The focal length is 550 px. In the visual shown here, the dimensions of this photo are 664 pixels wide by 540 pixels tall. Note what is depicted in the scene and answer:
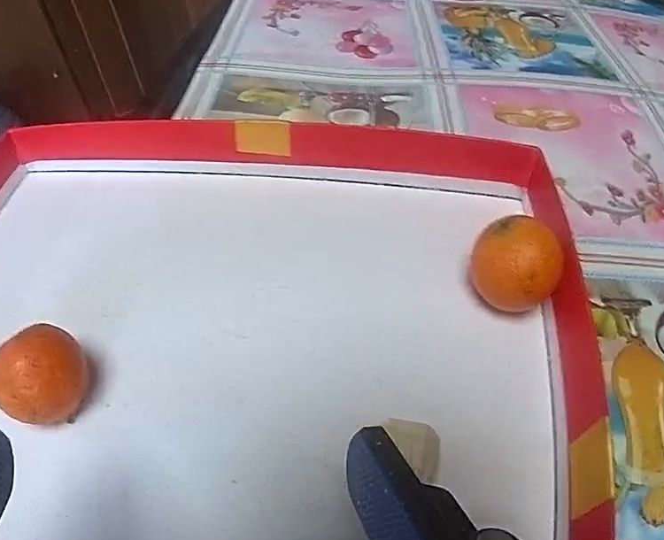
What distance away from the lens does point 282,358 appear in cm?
18.5

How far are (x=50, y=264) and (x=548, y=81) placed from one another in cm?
31.3

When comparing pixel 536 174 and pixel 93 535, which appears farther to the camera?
pixel 536 174

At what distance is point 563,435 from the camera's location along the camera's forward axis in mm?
164

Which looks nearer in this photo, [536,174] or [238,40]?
[536,174]

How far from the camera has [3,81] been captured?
4.358 feet

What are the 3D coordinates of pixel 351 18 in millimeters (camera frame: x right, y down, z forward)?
(25, -195, 398)

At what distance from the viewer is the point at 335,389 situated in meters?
0.18

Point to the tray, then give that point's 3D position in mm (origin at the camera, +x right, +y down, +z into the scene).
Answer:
(289,308), at (-15, 14, 199)

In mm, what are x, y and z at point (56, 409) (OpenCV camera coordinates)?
(-84, 44, 150)

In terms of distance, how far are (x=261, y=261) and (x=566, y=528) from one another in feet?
0.49

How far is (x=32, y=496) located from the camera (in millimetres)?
144

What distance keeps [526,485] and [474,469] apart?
1.9 centimetres

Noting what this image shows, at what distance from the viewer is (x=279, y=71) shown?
1.097 ft

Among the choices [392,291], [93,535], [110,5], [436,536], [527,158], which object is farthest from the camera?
[110,5]

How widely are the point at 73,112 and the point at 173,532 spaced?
1545mm

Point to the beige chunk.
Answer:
(414,443)

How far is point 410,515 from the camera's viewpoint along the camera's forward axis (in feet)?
0.29

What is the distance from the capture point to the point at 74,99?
138.2 cm
